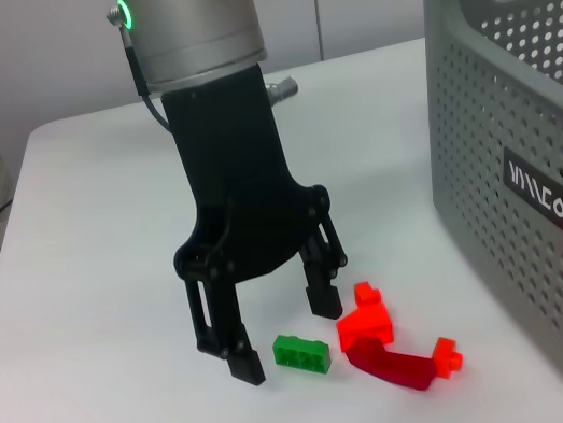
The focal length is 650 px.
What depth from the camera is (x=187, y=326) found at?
42.1 cm

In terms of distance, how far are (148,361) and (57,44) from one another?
453mm

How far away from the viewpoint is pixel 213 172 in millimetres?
302

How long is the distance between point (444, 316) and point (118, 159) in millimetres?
364

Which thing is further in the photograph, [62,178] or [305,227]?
[62,178]

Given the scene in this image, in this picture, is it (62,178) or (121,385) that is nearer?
(121,385)

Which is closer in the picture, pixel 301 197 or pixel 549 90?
pixel 549 90

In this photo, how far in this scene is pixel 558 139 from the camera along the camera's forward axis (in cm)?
26.9

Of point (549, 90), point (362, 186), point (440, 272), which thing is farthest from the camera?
point (362, 186)

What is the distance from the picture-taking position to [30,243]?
531mm

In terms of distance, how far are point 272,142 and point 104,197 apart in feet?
1.00

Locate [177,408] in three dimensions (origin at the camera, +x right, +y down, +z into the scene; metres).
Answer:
(-0.059, 0.111, 0.367)

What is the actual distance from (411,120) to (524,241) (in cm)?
29.5

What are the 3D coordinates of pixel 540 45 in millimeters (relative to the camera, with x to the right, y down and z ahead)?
(186, -119, 475)

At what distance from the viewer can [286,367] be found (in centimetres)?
37.9

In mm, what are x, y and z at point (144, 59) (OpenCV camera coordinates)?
(-61, -68, 292)

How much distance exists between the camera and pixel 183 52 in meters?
0.28

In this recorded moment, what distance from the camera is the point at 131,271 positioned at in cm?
47.9

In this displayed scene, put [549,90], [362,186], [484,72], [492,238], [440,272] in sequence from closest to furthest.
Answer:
[549,90], [484,72], [492,238], [440,272], [362,186]

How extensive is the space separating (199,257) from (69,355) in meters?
0.16

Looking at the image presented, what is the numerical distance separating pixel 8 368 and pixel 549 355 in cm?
32.1

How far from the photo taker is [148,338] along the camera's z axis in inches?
16.43

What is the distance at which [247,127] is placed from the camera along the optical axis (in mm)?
301
